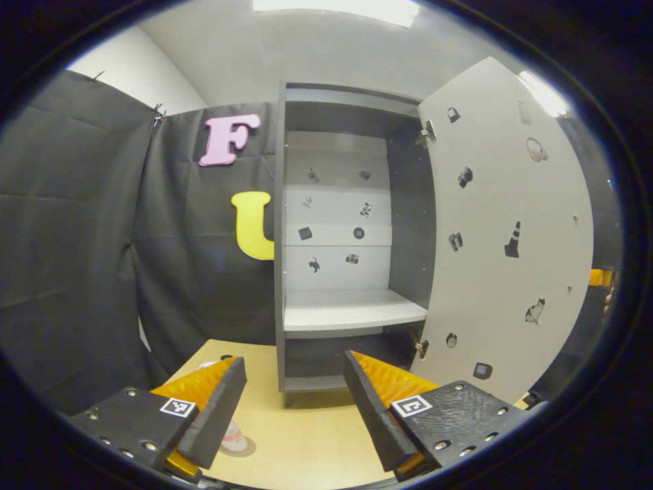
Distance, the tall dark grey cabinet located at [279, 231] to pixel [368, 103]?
440 mm.
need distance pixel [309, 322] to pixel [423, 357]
321 mm.
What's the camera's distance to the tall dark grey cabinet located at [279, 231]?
387 mm.
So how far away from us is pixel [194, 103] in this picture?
1645 mm.
